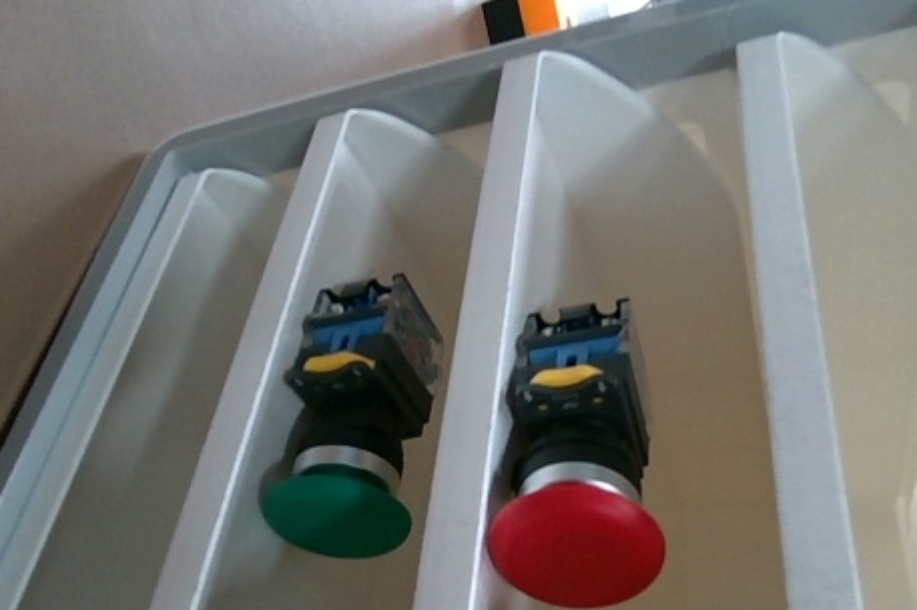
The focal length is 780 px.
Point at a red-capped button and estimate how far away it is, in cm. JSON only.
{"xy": [570, 542], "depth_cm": 16.0}
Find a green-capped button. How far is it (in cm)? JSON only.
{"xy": [330, 510], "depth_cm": 19.7}
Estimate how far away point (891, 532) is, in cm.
44.0
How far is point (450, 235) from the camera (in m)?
0.272
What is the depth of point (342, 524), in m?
0.199
